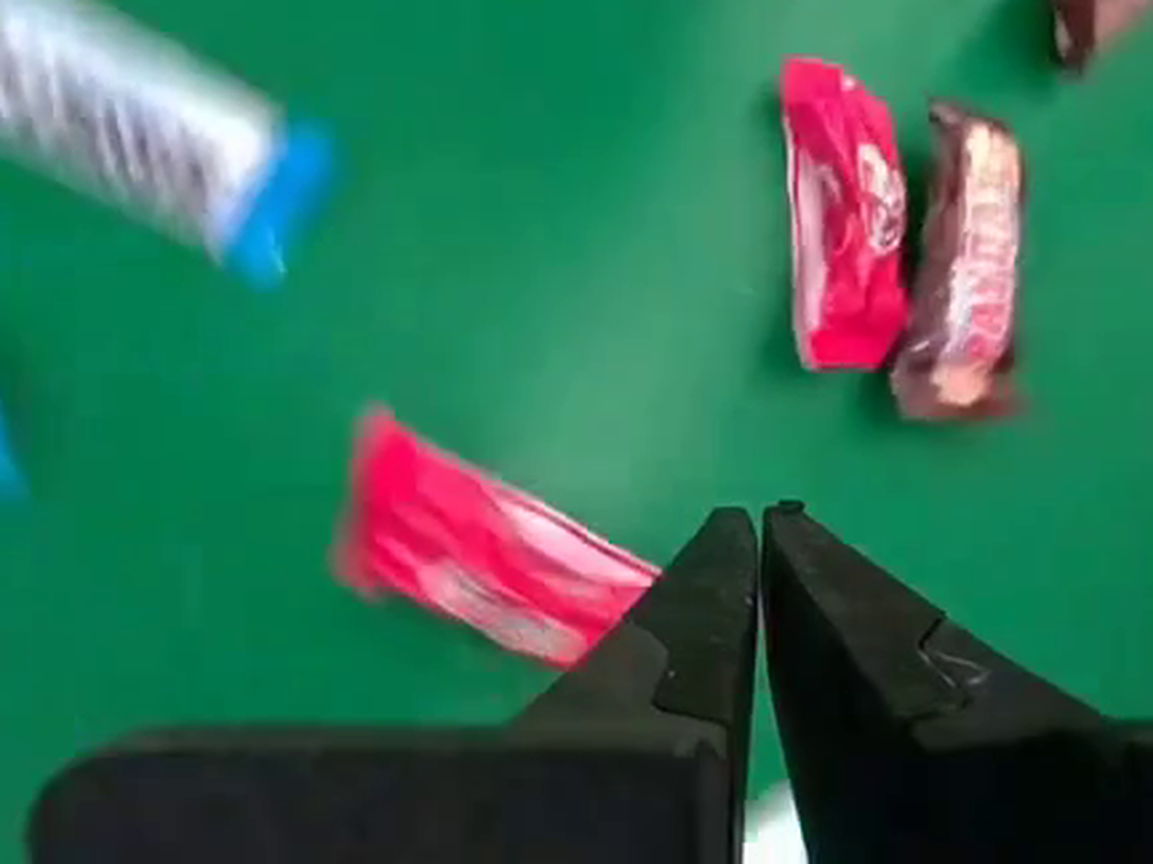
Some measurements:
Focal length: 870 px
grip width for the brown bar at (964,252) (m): 0.027
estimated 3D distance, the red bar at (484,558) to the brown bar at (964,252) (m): 0.149
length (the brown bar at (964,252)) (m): 0.087
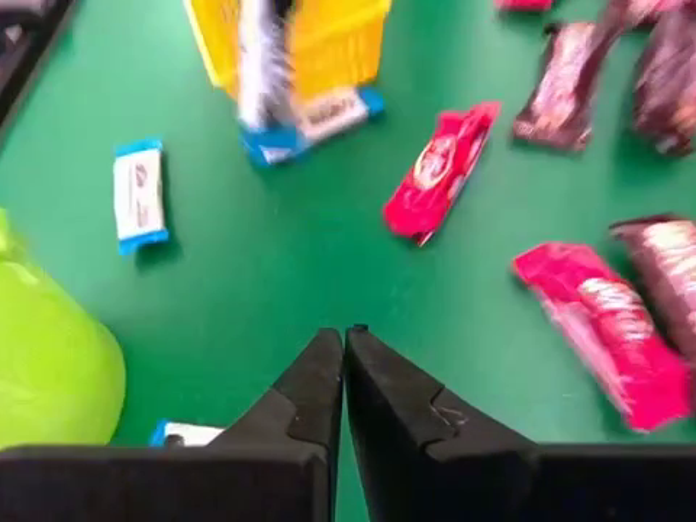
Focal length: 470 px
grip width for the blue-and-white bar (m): 0.034
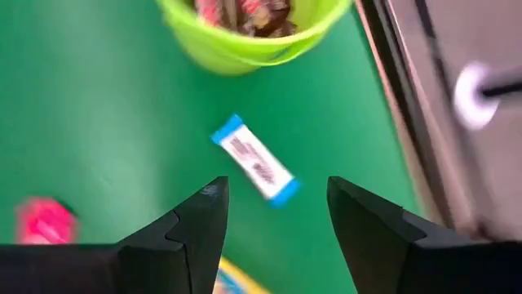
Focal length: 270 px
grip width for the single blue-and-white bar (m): 0.031
